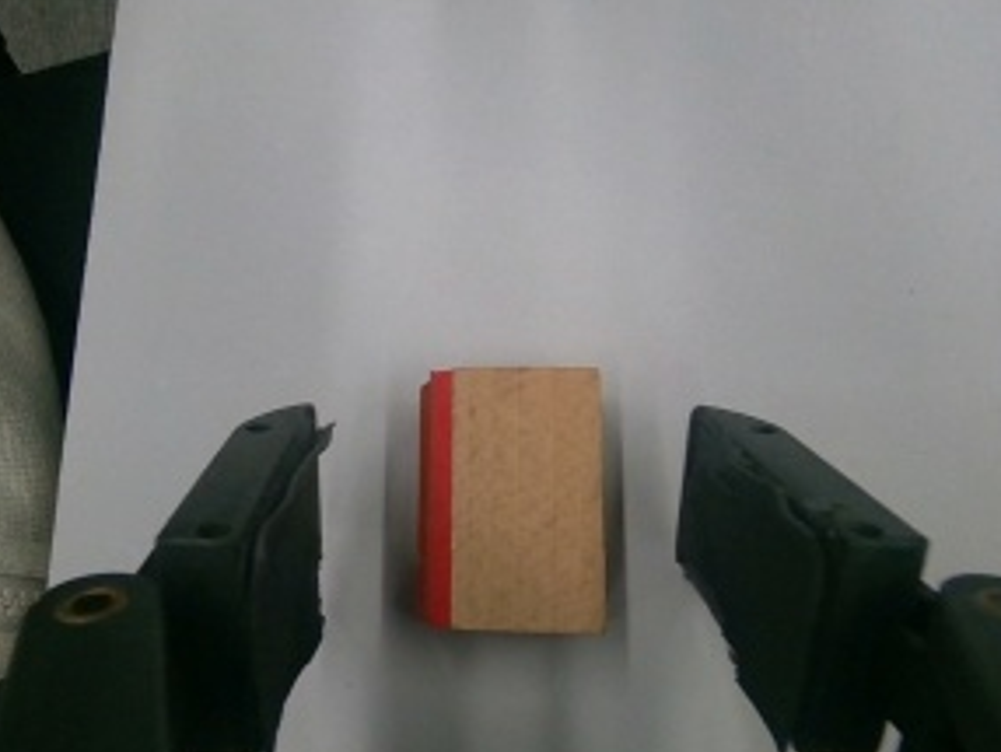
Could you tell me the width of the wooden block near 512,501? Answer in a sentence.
Width-wise, the wooden block near 512,501 comes in at 0.025 meters.
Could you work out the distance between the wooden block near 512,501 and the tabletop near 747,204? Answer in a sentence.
Taking depth into account, the wooden block near 512,501 and the tabletop near 747,204 are 0.063 meters apart.
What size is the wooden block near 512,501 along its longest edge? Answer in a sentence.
Taking its longest dimension, the wooden block near 512,501 measures about 0.035 meters.
